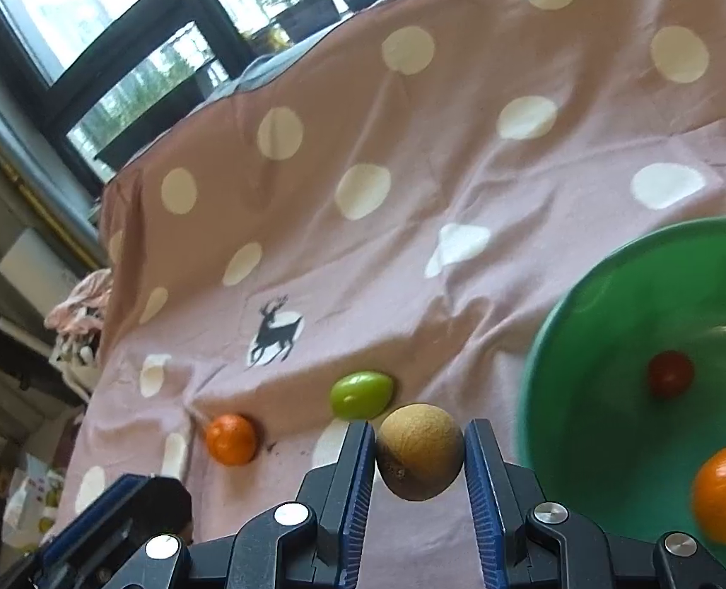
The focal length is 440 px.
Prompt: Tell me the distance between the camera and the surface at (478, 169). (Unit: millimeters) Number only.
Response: 411

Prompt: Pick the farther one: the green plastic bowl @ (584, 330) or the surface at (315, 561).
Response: green plastic bowl @ (584, 330)

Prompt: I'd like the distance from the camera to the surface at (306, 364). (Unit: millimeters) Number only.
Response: 325

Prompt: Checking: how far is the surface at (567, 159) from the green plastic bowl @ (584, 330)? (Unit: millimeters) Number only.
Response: 246

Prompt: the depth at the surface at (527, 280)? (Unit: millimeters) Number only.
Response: 290

